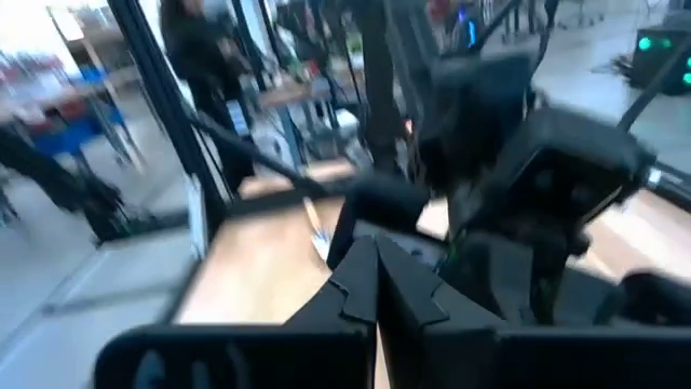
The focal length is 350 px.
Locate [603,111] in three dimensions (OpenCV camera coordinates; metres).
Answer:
(2.045, -0.638, 2.740)

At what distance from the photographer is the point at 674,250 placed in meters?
0.411

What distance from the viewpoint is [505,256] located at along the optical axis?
155 mm

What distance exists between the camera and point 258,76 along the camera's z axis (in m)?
2.066

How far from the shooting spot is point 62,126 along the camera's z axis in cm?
376.4

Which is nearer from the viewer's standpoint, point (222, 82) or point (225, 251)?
point (225, 251)

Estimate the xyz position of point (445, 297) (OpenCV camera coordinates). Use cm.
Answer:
(2.0, 2.0, 6.7)

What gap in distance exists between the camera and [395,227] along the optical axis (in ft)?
0.587

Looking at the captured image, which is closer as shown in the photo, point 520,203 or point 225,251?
point 520,203

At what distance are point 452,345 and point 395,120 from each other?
59.7 cm

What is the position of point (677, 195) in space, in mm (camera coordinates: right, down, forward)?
(459, 3, 478)

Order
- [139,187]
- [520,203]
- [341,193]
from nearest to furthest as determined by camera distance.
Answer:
[520,203] → [341,193] → [139,187]

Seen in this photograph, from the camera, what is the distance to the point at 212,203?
2.301ft

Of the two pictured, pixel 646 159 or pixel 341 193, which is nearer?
pixel 646 159

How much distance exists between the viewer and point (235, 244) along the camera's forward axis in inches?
25.20

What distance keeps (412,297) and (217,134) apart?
2.069 ft

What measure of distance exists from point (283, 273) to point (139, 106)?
560.3cm

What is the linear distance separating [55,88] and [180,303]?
467.8 centimetres

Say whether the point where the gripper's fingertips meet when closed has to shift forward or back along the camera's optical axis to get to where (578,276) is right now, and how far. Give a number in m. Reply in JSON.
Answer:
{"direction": "forward", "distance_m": 0.045}

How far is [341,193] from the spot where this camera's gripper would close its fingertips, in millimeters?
594

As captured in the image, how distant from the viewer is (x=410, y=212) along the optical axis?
0.564ft

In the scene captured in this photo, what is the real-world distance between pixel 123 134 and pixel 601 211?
5.432 m

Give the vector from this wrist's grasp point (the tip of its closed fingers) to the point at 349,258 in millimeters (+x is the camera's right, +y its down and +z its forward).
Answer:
(-9, -2, -23)

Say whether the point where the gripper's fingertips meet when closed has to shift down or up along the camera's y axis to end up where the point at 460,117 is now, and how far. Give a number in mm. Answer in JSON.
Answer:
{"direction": "up", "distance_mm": 67}

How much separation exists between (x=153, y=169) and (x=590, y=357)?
14.980 feet

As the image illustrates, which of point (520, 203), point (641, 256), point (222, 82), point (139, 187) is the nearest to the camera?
point (520, 203)

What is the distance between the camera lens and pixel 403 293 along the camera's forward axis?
0.235ft
